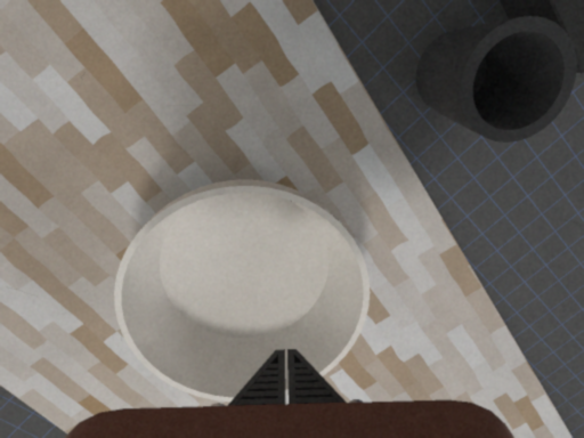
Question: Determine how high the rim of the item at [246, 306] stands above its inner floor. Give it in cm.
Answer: 3.3 centimeters

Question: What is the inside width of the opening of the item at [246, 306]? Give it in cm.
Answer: 10.3 centimeters

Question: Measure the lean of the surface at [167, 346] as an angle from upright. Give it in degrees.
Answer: 15°

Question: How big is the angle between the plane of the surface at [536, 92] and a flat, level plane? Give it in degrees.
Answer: 87°

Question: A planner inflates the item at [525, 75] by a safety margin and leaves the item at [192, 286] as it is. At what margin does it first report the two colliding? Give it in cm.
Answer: 5.9 centimeters

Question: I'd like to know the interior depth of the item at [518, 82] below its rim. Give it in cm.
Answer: 4.7 centimeters

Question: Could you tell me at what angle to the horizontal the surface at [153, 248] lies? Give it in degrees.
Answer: 66°

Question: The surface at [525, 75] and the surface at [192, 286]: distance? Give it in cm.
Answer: 17.5 centimeters

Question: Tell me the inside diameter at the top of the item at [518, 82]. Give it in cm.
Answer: 3.2 centimeters

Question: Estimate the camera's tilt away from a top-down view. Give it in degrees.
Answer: 23°

